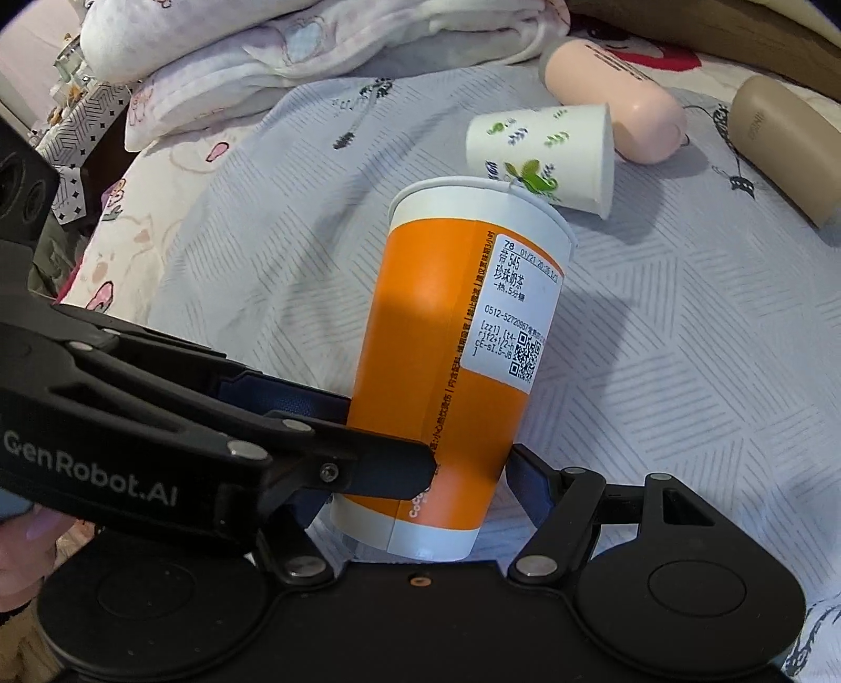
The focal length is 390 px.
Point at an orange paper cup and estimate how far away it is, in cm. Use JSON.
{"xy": [477, 255], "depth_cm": 11.6}
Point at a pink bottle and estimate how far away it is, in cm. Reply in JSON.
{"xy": [579, 72], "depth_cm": 19.3}
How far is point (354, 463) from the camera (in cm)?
9.1
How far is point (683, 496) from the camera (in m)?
0.075
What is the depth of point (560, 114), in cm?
16.7
